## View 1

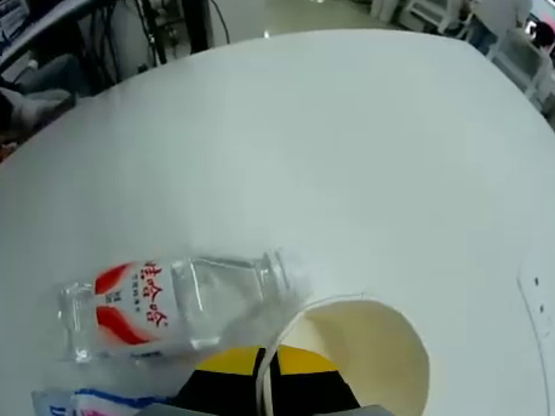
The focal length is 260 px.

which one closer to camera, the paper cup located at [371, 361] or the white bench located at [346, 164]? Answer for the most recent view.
the paper cup
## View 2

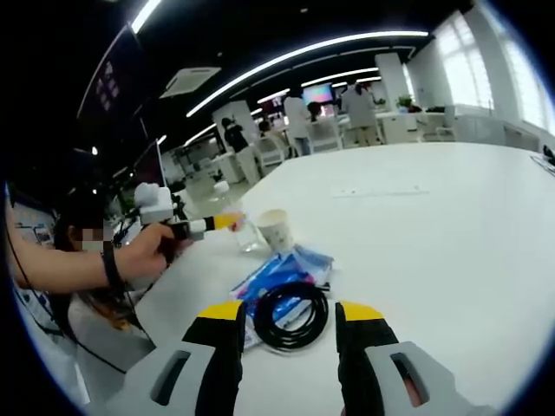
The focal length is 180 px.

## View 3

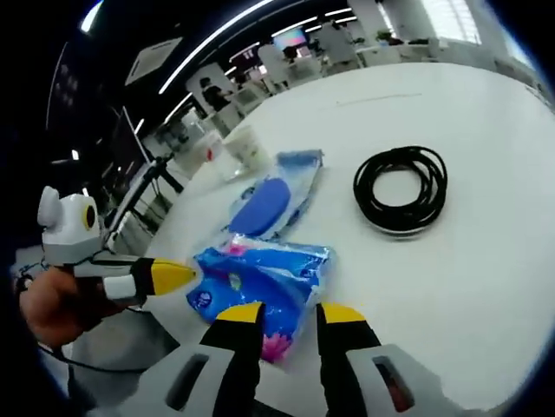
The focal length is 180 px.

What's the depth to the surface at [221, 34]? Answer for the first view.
approx. 139.2 centimeters
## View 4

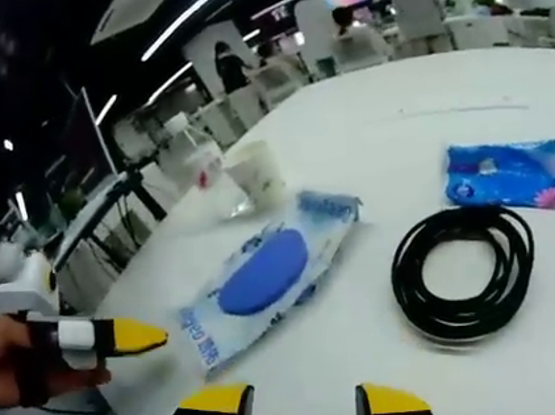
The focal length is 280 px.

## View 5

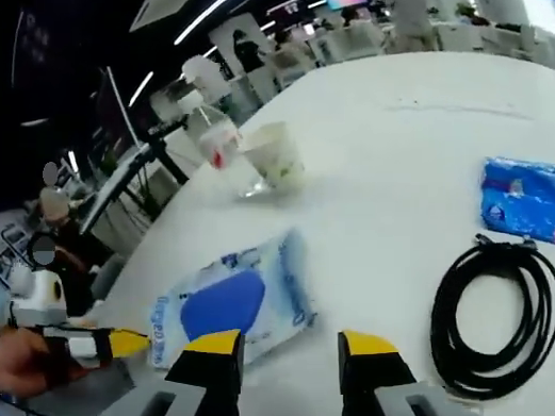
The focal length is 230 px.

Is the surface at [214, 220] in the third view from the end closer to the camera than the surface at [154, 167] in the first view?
no
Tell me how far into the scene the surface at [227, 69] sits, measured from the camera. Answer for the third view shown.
approx. 343.3 centimeters
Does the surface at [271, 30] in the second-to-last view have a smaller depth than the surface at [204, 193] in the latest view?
no
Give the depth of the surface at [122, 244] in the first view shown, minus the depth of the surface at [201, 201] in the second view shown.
-367.5 centimeters
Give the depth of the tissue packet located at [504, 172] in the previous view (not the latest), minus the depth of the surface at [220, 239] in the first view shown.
2.9 centimeters
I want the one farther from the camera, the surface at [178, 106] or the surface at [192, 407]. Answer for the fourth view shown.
the surface at [178, 106]
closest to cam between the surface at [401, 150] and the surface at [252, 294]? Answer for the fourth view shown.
the surface at [252, 294]
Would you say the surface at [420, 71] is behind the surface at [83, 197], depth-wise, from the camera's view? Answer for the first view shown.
yes
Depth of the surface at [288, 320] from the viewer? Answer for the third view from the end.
approx. 12.7 centimeters
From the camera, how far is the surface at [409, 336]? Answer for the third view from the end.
approx. 9.2 centimeters
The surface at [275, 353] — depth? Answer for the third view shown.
approx. 11.3 centimeters
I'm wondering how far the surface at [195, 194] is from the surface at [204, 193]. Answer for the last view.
approx. 3.5 centimeters
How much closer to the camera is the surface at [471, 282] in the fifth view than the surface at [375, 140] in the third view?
13.1 centimeters
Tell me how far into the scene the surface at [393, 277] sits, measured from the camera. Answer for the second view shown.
approx. 25.0 centimeters
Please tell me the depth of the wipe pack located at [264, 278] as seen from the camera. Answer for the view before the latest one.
approx. 26.1 centimeters
